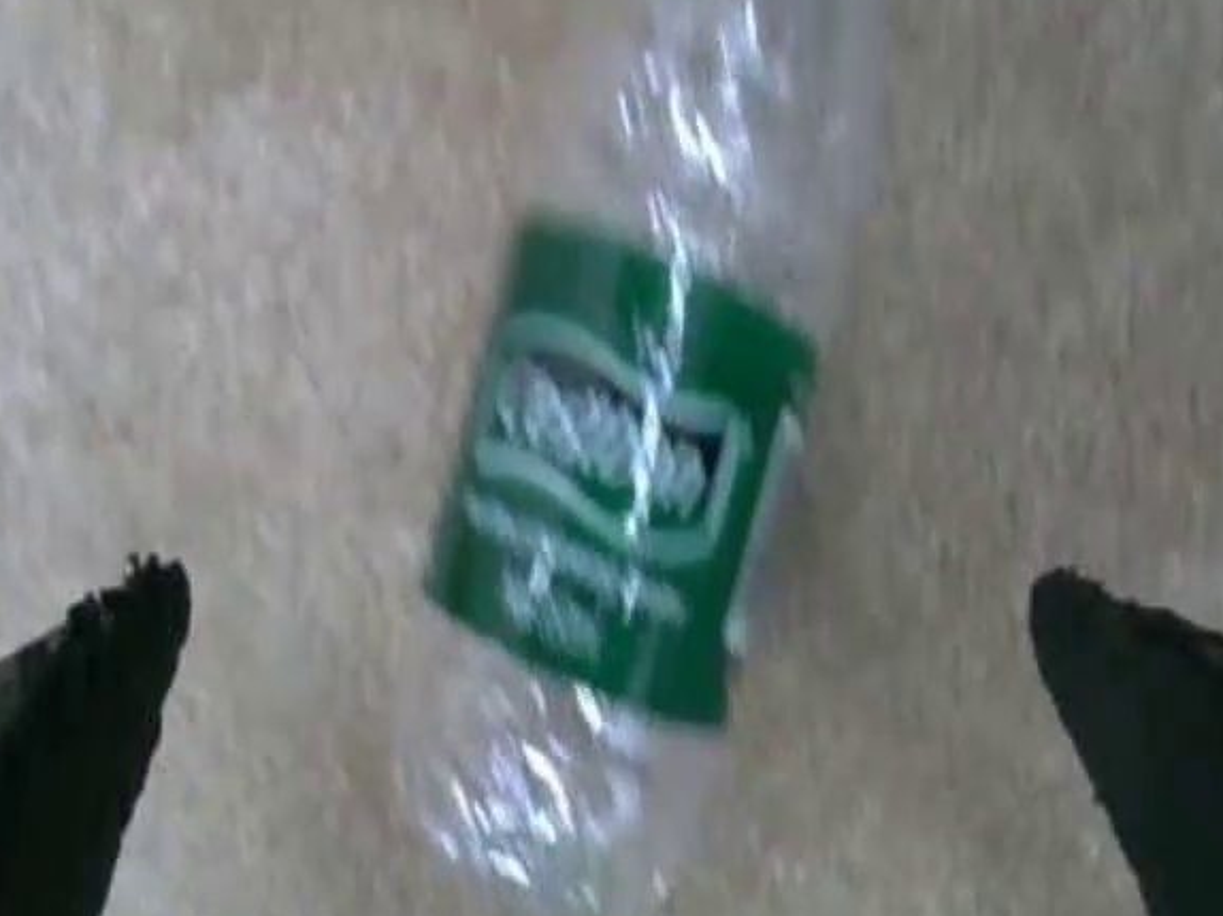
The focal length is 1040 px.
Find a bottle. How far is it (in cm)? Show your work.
Position in the image: (623, 476)
Opposite edges: (495, 318), (806, 401)
Size in the image = sqrt((806 - 495)^2 + (401 - 318)^2) = 322 px
True size: about 5.5 cm
Distance = focal length * true size / size in the image = 1040 * 5.5 / 322 = 17.8 cm
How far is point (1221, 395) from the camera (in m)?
0.193
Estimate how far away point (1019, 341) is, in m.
0.205
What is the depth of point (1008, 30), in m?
0.203
